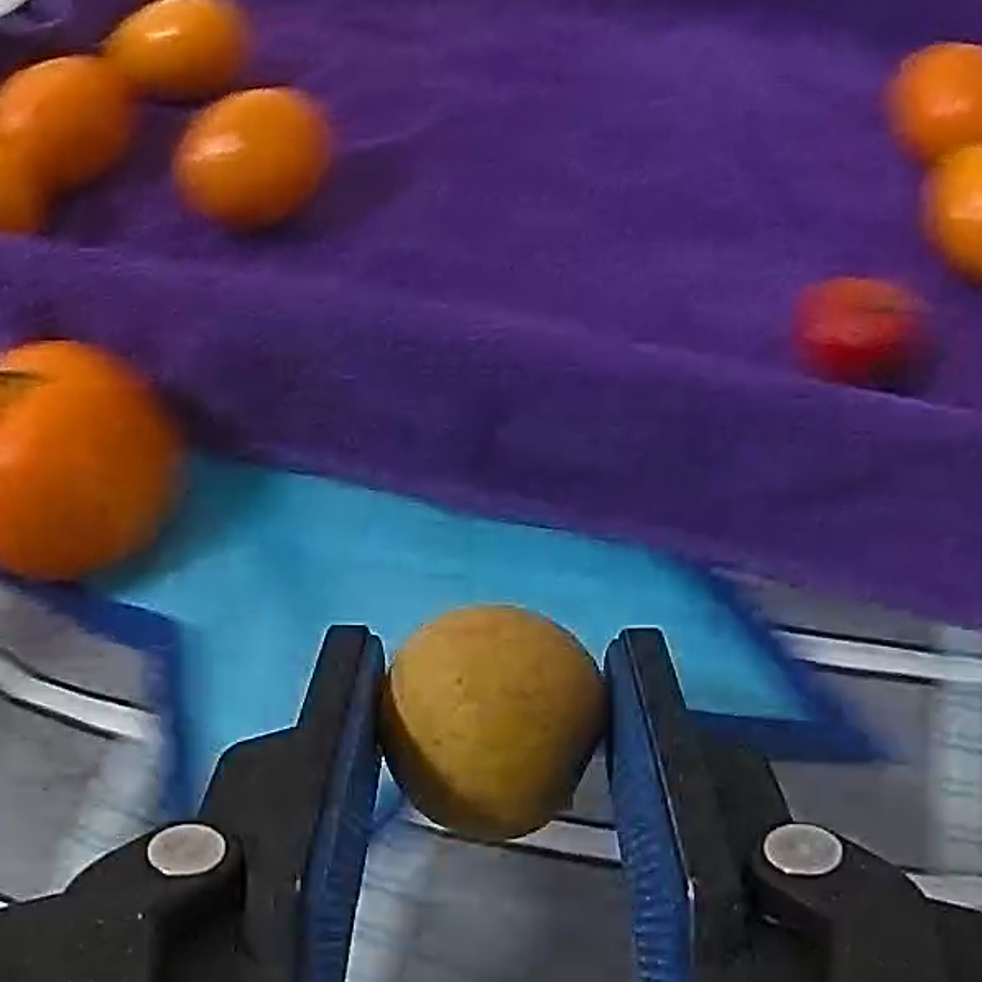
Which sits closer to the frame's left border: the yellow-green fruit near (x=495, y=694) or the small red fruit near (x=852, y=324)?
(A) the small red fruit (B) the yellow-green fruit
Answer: B
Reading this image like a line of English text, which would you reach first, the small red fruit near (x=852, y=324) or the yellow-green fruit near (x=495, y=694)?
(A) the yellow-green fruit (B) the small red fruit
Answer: A
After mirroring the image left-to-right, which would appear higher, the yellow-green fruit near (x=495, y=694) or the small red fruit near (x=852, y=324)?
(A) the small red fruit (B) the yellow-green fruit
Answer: A
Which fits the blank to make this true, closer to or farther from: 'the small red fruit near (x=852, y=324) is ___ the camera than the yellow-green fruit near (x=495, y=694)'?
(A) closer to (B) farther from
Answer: B
